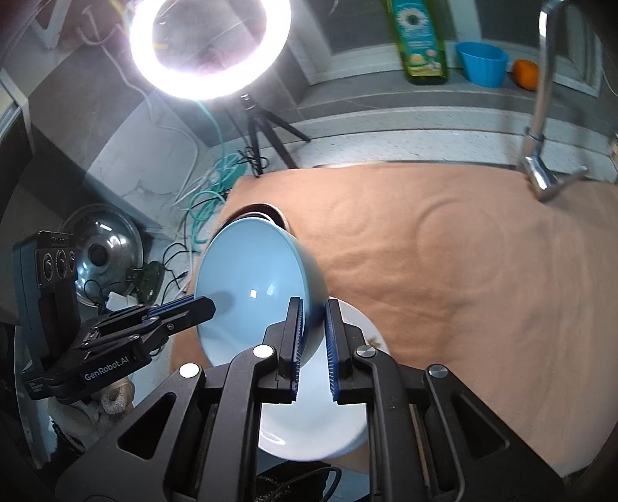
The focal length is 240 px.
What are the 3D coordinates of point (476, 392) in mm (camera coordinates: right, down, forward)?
(175, 155, 168)

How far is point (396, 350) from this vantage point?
0.750ft

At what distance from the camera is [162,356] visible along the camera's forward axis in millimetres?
415

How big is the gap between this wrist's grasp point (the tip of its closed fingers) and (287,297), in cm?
3.3

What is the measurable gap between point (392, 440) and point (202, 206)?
647 mm

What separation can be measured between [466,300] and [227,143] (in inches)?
26.90

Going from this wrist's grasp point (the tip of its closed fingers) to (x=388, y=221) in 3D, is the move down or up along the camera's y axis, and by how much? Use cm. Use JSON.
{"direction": "up", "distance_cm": 6.9}

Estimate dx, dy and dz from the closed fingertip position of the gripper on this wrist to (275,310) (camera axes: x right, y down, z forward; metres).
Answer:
(-0.025, 0.009, 0.031)

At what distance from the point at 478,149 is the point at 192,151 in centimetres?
72.9

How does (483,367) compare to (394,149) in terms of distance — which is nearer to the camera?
(483,367)

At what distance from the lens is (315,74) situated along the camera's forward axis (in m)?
0.472

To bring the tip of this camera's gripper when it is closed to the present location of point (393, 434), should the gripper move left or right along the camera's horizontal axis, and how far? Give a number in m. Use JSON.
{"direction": "right", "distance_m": 0.019}

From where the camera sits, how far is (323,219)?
35.2 centimetres

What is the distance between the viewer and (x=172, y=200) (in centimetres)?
58.2

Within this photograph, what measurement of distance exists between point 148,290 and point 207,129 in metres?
0.482

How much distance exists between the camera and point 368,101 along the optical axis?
39.8 centimetres

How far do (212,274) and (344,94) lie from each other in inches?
17.43

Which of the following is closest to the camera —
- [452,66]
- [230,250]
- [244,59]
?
[230,250]

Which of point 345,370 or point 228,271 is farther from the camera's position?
point 228,271

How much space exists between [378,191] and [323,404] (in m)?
0.292

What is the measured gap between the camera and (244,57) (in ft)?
0.927

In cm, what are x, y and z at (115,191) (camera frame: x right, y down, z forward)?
(-47.6, -13.1, 42.9)

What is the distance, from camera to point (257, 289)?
0.166 m

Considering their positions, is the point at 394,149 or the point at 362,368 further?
the point at 394,149

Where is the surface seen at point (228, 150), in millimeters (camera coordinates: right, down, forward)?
(-240, -280, 637)

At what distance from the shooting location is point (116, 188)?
16.87 inches

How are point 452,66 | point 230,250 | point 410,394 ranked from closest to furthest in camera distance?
point 410,394
point 230,250
point 452,66
